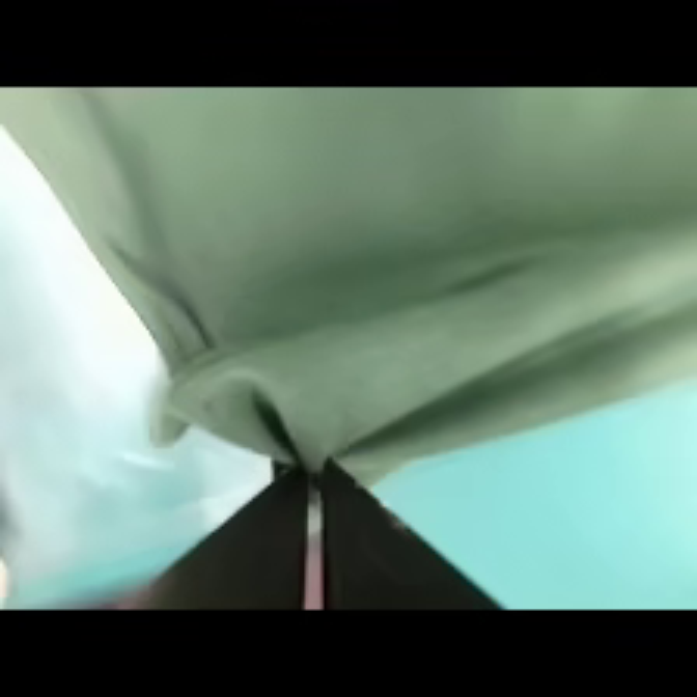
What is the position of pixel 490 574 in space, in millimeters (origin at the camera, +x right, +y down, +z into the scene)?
(67, 87, 306)

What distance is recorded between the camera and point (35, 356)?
256mm

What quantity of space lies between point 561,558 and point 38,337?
8.66 inches

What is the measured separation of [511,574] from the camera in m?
0.307

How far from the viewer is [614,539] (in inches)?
12.04

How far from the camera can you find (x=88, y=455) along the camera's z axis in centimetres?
27.3

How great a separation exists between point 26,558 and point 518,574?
0.196 m

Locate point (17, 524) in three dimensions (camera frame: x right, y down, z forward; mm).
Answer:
(-117, 62, 283)

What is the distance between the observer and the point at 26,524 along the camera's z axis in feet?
0.928

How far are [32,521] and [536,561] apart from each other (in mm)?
200

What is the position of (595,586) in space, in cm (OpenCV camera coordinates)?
(11.3, 9.5, 31.3)

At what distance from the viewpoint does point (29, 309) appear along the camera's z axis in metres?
0.249

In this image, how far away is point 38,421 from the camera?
0.266 m

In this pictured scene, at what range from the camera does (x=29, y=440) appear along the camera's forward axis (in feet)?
0.883

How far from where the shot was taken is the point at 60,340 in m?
0.254
